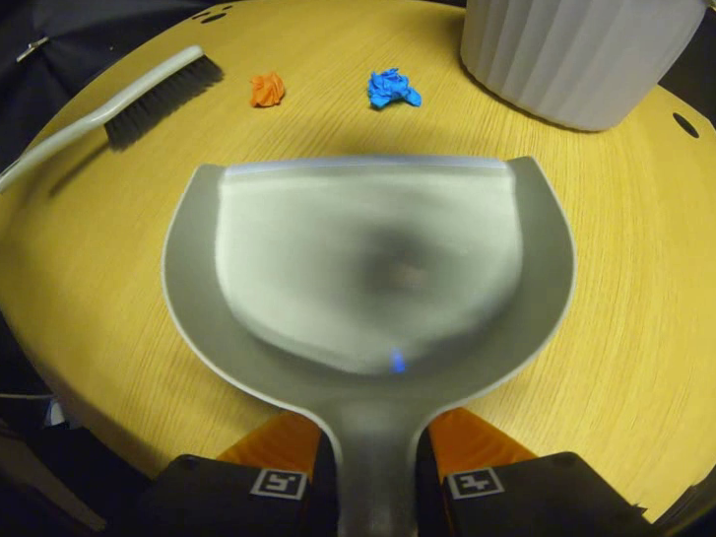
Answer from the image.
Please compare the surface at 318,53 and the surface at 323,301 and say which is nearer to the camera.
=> The surface at 323,301
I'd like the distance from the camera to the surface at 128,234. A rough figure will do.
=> Approx. 193mm
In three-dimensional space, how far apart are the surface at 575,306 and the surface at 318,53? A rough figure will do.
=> Approx. 349mm
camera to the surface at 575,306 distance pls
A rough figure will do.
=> Approx. 153mm
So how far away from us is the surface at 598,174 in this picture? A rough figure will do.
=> Approx. 184mm
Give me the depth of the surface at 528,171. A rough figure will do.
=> Approx. 150mm
